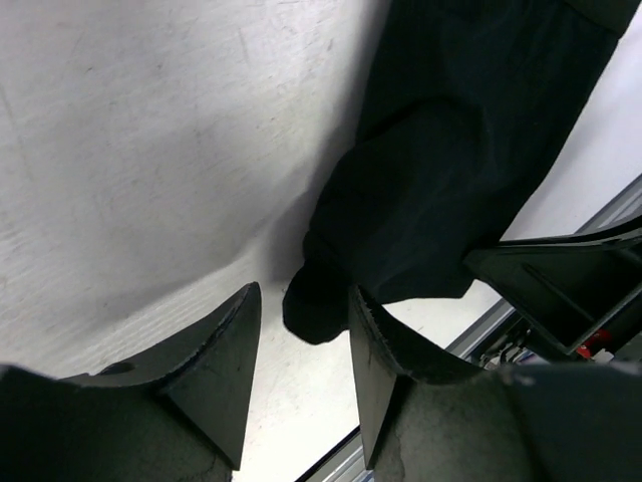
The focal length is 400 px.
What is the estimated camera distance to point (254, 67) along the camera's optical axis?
13.3cm

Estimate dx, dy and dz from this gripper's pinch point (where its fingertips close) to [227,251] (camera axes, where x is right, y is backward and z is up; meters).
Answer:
(-0.032, -0.011, 0.015)

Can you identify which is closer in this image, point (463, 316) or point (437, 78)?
point (437, 78)

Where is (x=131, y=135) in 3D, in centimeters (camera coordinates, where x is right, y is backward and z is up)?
(-5.7, -12.0, 3.4)

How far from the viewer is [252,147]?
0.146 meters

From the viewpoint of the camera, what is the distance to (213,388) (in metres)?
0.081

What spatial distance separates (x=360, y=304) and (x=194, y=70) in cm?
8.9

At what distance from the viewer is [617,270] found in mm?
215

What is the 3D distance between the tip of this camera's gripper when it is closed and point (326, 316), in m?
0.024

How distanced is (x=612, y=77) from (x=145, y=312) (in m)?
0.365

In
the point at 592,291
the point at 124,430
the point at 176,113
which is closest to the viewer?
the point at 124,430

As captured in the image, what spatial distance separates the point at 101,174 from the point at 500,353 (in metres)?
0.414

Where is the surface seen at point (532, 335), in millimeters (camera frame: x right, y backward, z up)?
(227, -417, -96)

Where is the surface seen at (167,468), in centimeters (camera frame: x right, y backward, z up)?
(-2.5, -6.4, -3.7)

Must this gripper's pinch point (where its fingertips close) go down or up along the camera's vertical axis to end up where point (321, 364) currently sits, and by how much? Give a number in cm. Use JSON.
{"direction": "down", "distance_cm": 5.4}

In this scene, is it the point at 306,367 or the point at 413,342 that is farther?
the point at 306,367

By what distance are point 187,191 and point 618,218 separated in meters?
0.552

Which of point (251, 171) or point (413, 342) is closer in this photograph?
point (413, 342)

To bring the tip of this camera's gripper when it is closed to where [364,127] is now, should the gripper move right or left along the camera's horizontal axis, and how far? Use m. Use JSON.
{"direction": "right", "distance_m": 0.024}

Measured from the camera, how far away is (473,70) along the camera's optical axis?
0.181 meters

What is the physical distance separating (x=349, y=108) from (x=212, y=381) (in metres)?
0.125

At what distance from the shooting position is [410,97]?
0.162m

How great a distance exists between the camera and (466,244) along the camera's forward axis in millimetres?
253

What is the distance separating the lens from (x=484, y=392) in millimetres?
35

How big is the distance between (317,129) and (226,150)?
0.040 metres

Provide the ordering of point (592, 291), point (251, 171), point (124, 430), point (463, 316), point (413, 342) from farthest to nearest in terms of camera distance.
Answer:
point (463, 316), point (592, 291), point (251, 171), point (413, 342), point (124, 430)

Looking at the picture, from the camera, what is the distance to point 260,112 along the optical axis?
0.466ft
